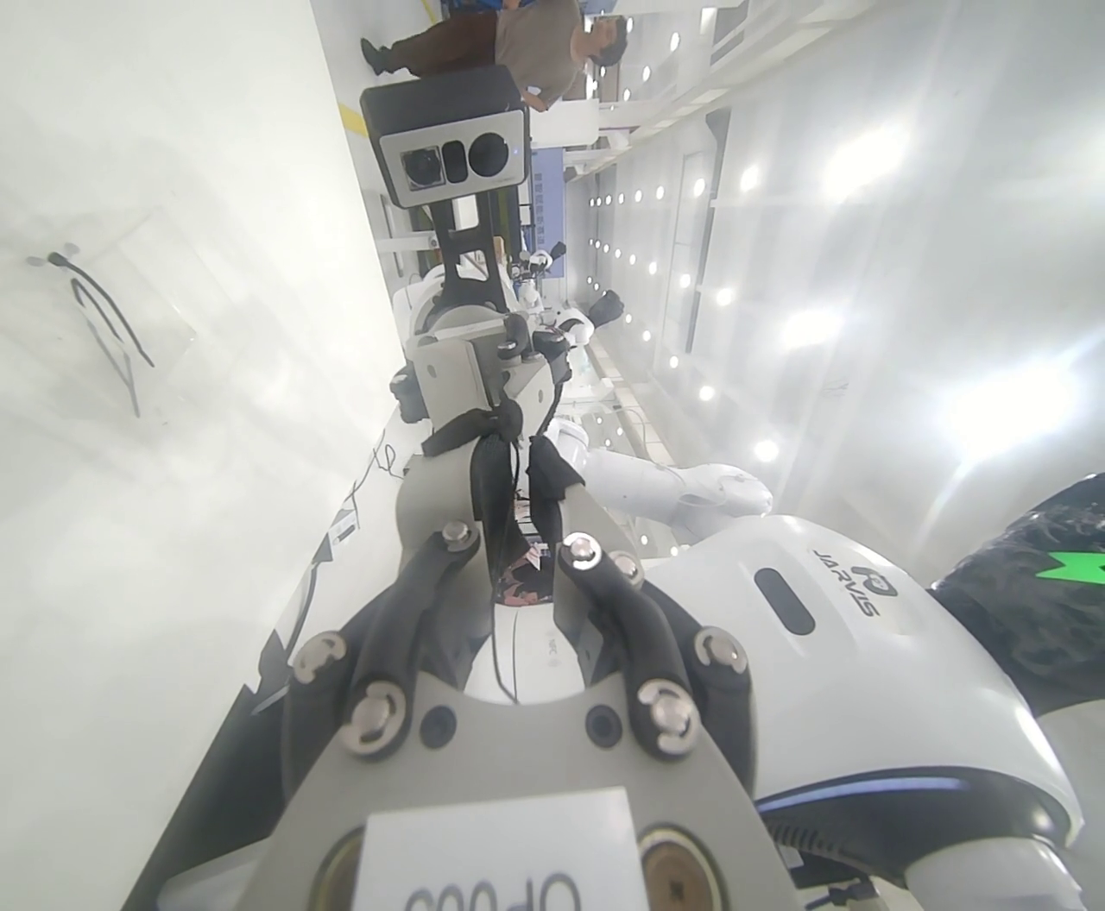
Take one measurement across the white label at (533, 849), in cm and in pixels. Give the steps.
Physical size ≈ 3.2 cm
Endpoints: (363, 849), (637, 849)
Apparent size = 637 - 363 = 274 px
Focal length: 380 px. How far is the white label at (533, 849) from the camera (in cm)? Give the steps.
Distance = focal length · physical size / apparent size = 380 · 3.2 / 274 = 4.4 cm
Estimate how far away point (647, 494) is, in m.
0.567
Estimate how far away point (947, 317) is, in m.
2.791
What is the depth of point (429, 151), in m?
0.163
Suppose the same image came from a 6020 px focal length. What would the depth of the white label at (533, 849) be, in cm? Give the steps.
Distance = focal length · physical size / apparent size = 6020 · 3.2 / 274 = 70.3 cm
